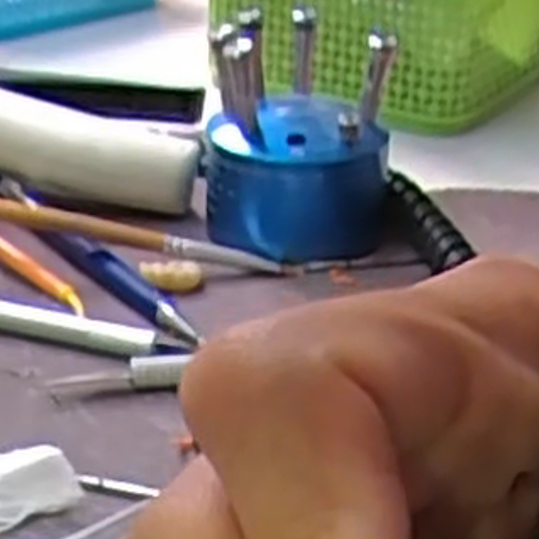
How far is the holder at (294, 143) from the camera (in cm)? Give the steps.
Edge pixels: (303, 6), (303, 263)
Actual span ≈ 8.4 cm
Span in the image = 263 − 6 = 257 px
Focal length ≈ 1220 px
Distance from the camera = focal length × actual span / span in the image = 1220 × 8.4 / 257 = 39.9 cm
